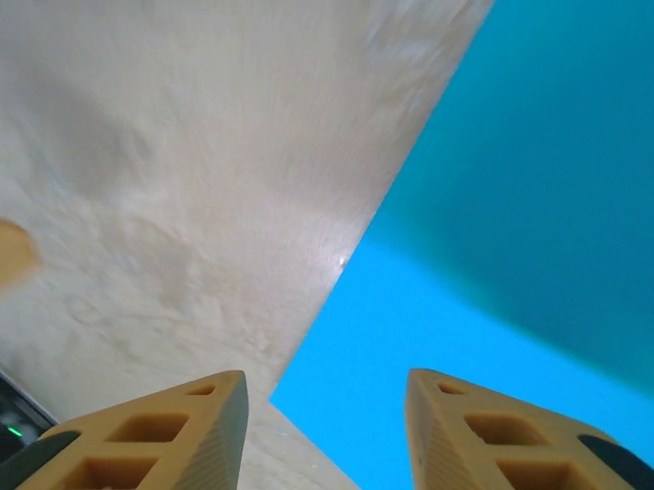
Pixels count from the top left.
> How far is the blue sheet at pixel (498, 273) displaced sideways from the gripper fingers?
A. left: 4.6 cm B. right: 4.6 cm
B. right: 4.6 cm
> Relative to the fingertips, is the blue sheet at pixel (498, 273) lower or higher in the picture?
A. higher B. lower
A. higher
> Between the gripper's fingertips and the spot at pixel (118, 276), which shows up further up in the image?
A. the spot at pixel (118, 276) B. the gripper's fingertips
A. the spot at pixel (118, 276)
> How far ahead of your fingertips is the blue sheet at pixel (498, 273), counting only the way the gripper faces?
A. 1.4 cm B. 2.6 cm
B. 2.6 cm
